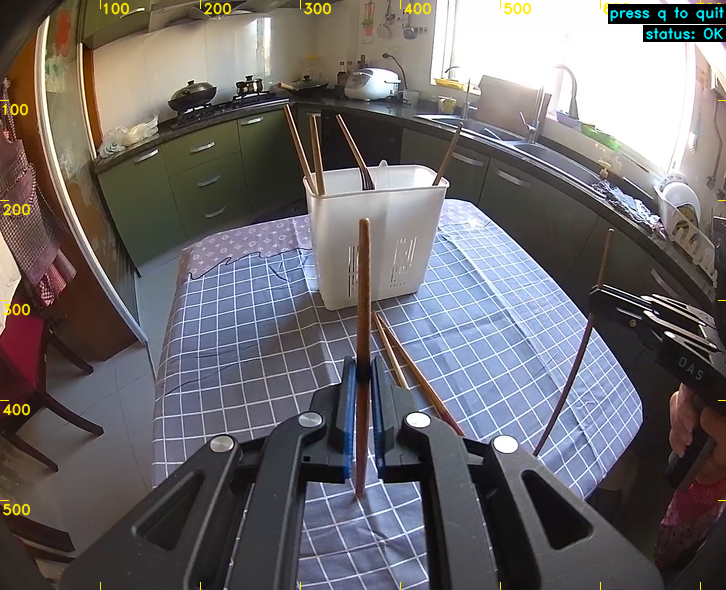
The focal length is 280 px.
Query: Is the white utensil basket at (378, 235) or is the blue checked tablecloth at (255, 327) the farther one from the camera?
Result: the blue checked tablecloth
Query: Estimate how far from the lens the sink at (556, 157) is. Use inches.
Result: 35.0 inches
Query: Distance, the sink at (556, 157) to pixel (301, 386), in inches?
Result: 50.8 inches
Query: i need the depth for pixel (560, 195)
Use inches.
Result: 25.7 inches
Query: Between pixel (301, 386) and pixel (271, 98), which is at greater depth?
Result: pixel (271, 98)
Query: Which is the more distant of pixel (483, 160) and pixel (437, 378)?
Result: pixel (483, 160)
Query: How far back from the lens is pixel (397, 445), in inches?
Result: 2.9 inches
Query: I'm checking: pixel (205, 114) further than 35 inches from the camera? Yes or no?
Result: yes
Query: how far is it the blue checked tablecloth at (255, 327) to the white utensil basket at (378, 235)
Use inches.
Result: 7.3 inches
